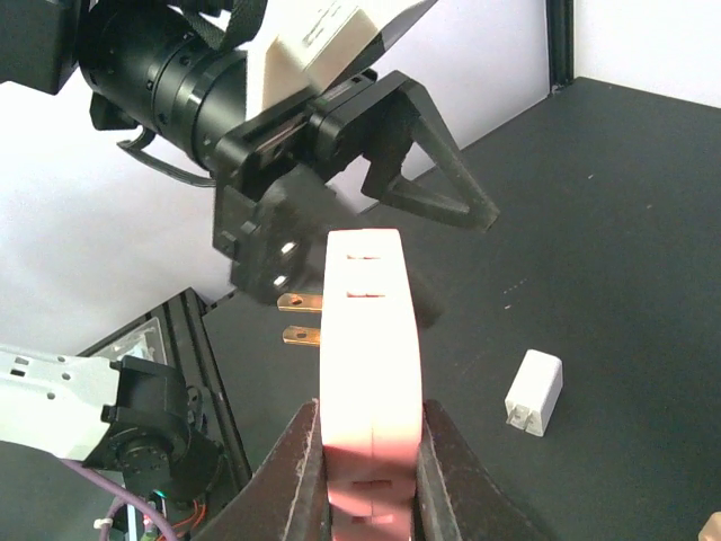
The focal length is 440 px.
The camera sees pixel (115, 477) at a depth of 42.6 centimetres.
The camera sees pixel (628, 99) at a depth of 64.4 centimetres.
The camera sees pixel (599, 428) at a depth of 35.3 centimetres.
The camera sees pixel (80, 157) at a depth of 52.7 centimetres.
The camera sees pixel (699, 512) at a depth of 29.7 centimetres.
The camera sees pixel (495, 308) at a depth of 46.8 centimetres.
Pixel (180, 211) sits 61.6 centimetres from the camera.
